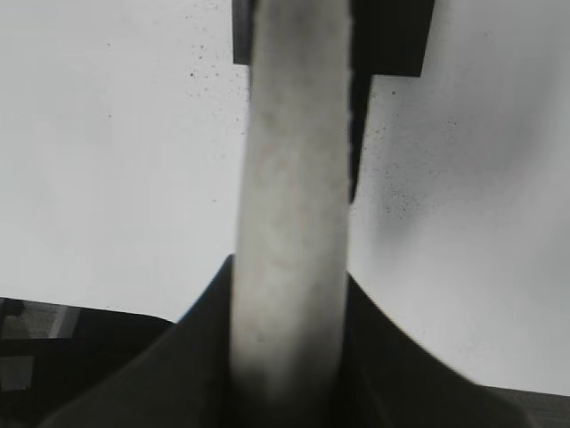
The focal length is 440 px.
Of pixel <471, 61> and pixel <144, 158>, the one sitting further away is pixel <144, 158>.
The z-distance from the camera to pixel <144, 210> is 237 millimeters.
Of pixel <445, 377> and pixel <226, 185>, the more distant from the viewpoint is pixel <226, 185>.
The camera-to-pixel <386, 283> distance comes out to 244 millimeters.
